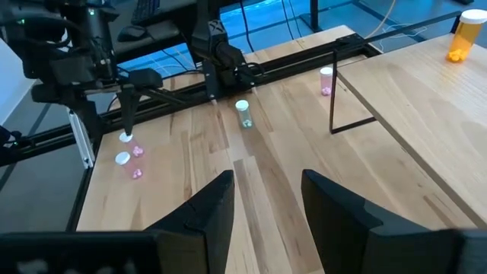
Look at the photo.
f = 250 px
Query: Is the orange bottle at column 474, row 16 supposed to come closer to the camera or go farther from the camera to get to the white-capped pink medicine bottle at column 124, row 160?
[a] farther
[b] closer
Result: a
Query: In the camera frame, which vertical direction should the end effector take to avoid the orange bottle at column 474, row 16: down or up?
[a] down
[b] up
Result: a
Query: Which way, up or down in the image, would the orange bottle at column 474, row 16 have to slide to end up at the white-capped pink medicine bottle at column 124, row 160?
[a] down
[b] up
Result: a
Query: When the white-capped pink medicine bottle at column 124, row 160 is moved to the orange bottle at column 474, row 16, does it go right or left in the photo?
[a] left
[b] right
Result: b
